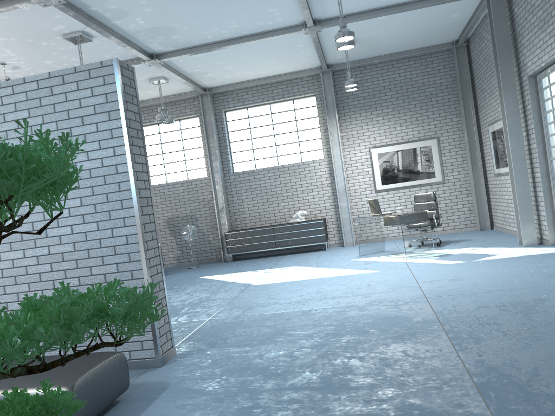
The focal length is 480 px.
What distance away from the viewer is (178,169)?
11.7 meters

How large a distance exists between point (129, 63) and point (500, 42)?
19.8ft

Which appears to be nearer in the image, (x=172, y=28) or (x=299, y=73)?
(x=172, y=28)

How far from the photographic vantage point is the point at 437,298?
485 centimetres

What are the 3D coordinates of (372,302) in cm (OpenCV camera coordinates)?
(99, 99, 505)

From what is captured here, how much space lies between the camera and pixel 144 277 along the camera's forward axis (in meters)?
3.85

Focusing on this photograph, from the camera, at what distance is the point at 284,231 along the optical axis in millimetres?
10526

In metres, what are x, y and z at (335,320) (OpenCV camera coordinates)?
(0.54, 1.06, 4.52)

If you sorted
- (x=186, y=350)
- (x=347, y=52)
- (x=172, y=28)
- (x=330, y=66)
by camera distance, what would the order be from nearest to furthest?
(x=186, y=350) → (x=172, y=28) → (x=347, y=52) → (x=330, y=66)

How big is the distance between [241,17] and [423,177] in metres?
5.41

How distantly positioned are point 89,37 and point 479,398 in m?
6.88

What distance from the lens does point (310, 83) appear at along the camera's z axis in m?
10.8

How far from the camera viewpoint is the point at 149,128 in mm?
11770

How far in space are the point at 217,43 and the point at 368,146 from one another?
4207 millimetres

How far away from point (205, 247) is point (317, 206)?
2.83m

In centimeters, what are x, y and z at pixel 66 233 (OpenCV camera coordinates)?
(-174, 21, 397)

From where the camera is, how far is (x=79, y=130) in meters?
3.91

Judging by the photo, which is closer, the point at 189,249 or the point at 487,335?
the point at 487,335

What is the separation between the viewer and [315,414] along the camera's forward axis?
2.64 m

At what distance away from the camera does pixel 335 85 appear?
35.2 feet

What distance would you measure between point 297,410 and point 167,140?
9814 mm

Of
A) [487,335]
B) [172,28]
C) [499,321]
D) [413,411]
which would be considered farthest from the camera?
[172,28]

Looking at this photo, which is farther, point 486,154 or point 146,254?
point 486,154
